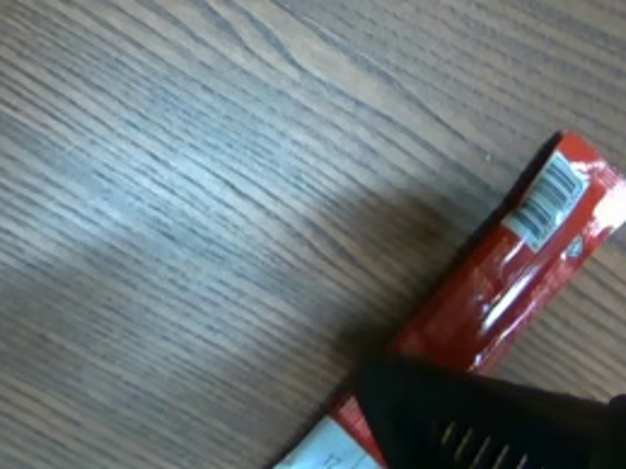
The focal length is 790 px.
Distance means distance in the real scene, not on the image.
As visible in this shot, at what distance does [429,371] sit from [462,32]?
0.371 feet

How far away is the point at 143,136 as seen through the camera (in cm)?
22.5

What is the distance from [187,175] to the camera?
0.231 meters

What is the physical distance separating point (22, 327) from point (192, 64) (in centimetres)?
9.1

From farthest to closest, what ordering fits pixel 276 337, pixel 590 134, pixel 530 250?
1. pixel 590 134
2. pixel 530 250
3. pixel 276 337

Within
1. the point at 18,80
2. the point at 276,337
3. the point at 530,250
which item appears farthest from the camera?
the point at 530,250

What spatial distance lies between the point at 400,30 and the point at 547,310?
10.7cm

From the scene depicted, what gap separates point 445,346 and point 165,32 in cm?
13.0

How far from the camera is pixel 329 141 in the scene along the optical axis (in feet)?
0.816

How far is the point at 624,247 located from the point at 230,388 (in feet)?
0.485

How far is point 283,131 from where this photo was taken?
24.3 cm

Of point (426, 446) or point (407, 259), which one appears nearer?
point (426, 446)

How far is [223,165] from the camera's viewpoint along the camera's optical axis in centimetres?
23.5

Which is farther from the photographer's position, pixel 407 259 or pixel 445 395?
pixel 407 259

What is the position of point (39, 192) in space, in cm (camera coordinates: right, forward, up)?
(-7.8, 21.4, 1.2)

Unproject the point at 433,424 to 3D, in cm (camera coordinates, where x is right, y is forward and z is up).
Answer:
(3.0, 21.7, -4.8)

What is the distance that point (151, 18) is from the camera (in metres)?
0.224

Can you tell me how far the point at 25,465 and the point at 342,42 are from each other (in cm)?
15.8

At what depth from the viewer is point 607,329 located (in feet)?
0.965

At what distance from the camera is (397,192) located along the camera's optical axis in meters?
0.259

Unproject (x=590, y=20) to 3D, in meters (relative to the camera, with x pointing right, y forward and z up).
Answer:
(0.094, 0.285, 0.074)

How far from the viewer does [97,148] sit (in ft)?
0.722

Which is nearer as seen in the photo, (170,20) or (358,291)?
(170,20)
